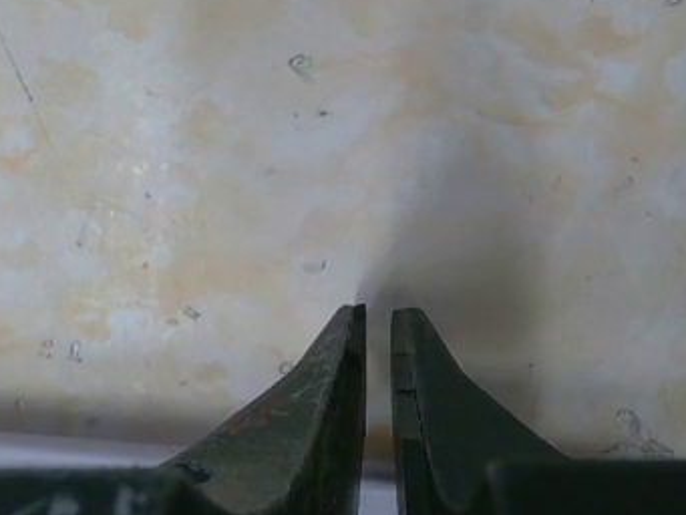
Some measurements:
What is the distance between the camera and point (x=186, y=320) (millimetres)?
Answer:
164 mm
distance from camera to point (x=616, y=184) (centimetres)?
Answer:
13.8 cm
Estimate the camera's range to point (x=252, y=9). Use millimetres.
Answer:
149 mm
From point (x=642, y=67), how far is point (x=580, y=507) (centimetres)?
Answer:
11.7 cm
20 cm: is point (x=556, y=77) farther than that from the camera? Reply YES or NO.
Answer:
NO
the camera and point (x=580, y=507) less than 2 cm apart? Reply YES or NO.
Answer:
NO
